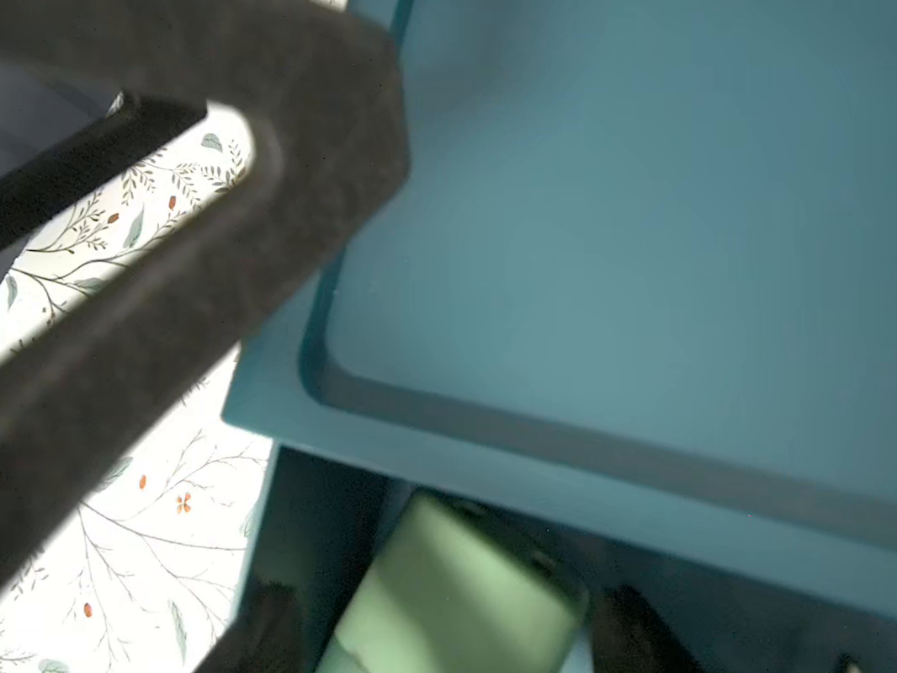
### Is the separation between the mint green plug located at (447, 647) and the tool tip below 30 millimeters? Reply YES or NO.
YES

